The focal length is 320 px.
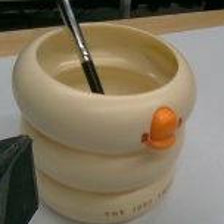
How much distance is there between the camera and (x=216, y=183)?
0.782 ft

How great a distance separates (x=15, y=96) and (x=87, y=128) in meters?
0.046

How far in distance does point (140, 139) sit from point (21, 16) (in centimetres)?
202.9

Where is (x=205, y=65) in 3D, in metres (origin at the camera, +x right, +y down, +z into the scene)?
(0.115, -0.057, 0.383)

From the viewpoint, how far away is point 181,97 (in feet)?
0.539

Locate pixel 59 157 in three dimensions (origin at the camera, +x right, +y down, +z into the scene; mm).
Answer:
(-27, 24, 173)

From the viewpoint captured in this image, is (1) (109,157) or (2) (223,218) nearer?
(1) (109,157)

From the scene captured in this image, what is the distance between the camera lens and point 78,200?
190 mm

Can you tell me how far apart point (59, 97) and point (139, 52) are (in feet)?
0.270

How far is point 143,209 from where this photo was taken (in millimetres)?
200

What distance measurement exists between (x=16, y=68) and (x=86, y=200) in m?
0.083

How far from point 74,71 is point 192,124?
0.419 ft

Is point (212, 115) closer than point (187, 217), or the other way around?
point (187, 217)

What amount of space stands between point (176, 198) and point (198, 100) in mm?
130

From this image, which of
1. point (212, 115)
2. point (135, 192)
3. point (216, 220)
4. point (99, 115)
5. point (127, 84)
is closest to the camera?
point (99, 115)

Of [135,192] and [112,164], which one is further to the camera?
[135,192]

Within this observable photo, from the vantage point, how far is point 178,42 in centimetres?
42.5

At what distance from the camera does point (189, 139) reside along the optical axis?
0.907 feet

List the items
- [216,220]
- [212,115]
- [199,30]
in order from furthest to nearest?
1. [199,30]
2. [212,115]
3. [216,220]

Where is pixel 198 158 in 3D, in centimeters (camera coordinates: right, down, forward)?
(7.2, 3.9, 25.8)

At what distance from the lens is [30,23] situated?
1978 millimetres

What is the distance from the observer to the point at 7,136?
26.7 centimetres

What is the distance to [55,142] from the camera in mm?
171
